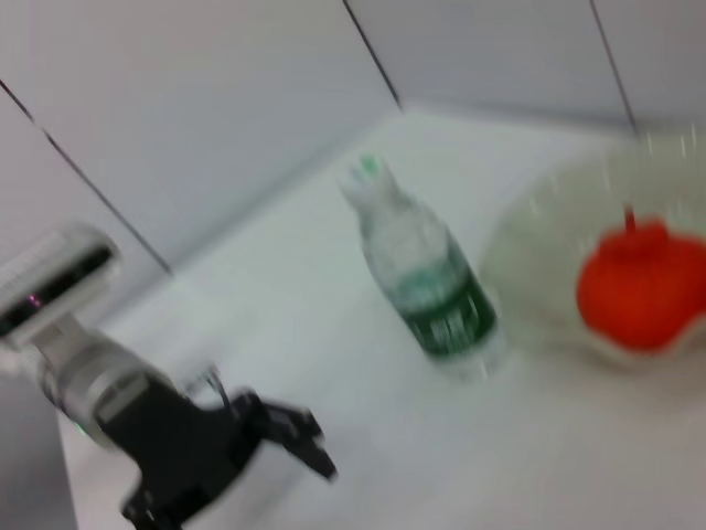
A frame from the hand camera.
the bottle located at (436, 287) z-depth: 42.5 cm
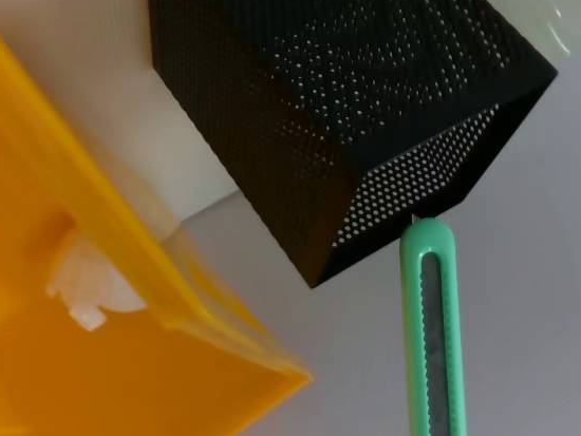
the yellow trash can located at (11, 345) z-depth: 31.7 cm
